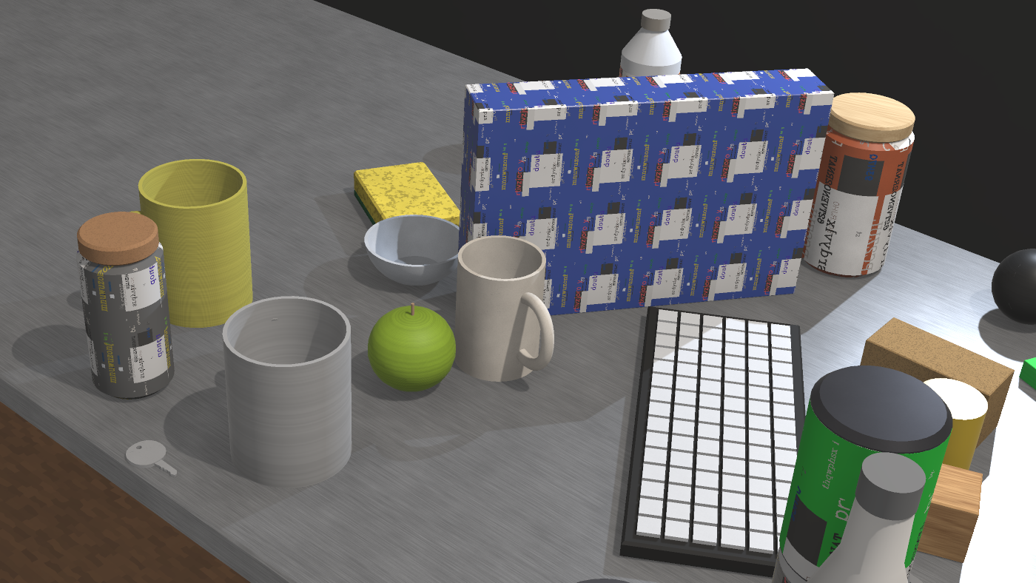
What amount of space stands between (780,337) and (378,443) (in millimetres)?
355

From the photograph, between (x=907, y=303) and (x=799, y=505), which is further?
(x=907, y=303)

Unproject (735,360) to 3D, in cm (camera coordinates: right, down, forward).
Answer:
(17.6, 5.6, 109.3)

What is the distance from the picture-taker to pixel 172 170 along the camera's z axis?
1121 millimetres

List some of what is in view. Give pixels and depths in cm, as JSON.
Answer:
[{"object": "box", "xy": [648, 182], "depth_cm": 111.5}, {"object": "key", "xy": [149, 456], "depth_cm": 97.1}]

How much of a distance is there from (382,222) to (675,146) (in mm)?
279

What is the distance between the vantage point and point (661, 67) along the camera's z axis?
1389 mm

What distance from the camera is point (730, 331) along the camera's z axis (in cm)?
112.9

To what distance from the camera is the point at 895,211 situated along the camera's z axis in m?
1.224

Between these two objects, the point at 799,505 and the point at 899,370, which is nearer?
the point at 799,505

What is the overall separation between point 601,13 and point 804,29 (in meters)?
0.280

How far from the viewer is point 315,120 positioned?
1.461 metres

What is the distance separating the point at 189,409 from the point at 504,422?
23.9cm

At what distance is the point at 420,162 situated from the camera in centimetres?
133.5

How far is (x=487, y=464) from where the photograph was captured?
39.01 inches

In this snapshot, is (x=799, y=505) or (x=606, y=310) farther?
(x=606, y=310)

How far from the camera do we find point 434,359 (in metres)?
1.027

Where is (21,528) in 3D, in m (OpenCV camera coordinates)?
(-0.759, 0.363, 2.067)
